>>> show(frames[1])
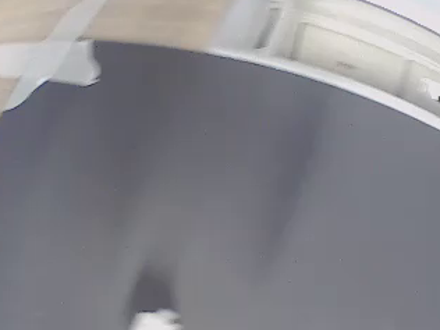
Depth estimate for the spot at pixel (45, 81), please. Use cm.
Approximately 20.3 centimeters.
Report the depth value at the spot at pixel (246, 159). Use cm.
Approximately 17.1 centimeters.
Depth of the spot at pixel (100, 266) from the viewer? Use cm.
Approximately 16.3 centimeters.
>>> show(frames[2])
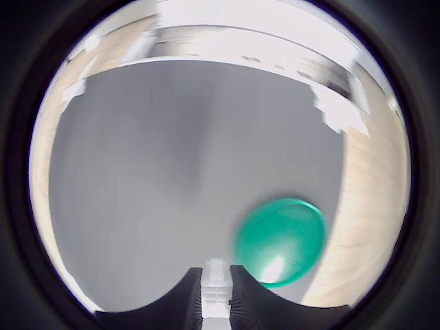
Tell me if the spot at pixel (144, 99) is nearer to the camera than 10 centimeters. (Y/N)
N.
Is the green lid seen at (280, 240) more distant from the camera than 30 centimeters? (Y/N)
N.
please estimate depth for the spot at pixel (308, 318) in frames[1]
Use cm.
Approximately 14.6 centimeters.
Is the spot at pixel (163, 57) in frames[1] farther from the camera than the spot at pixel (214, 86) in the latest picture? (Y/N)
Y.
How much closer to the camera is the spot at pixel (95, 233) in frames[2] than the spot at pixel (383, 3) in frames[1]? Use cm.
6.8 centimeters.
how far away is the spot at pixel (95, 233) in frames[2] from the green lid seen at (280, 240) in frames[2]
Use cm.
Approximately 18.0 centimeters.
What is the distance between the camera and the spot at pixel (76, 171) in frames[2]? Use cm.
Approximately 14.8 centimeters.
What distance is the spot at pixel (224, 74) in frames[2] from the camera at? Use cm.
Approximately 15.6 centimeters.
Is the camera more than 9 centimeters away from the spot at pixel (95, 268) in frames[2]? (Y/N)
Y.
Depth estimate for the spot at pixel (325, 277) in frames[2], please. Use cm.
Approximately 14.0 centimeters.
